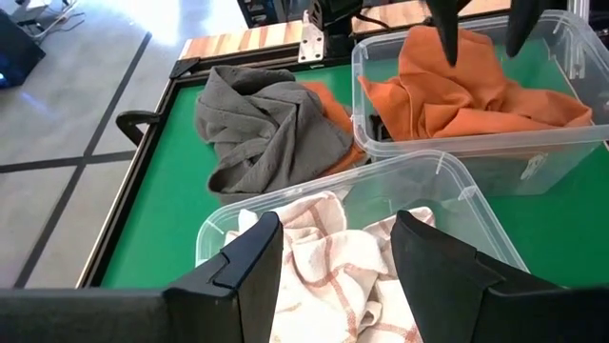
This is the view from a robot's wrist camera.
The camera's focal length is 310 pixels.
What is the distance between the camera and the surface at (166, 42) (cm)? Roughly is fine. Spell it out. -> two hundred fifty centimetres
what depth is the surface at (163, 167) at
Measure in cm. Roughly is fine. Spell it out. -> fifty-six centimetres
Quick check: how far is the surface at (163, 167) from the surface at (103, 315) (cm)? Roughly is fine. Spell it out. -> fifty-seven centimetres
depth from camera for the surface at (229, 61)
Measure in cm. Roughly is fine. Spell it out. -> sixty-nine centimetres
